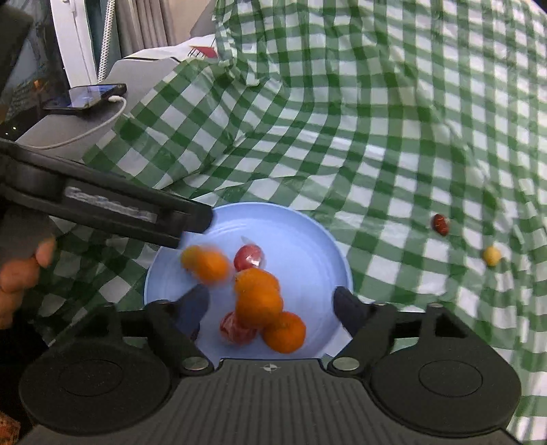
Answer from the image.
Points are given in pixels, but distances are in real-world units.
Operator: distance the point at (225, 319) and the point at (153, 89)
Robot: Around 33.4cm.
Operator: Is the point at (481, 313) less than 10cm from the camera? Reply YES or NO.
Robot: NO.
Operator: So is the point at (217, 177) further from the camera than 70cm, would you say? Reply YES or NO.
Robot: NO.
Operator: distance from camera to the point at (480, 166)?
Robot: Around 28.4cm.
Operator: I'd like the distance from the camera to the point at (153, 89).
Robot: Around 31.1cm.
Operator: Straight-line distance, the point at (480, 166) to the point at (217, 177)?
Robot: Around 41.0cm.
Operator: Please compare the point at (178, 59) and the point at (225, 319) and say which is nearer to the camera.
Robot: The point at (225, 319).
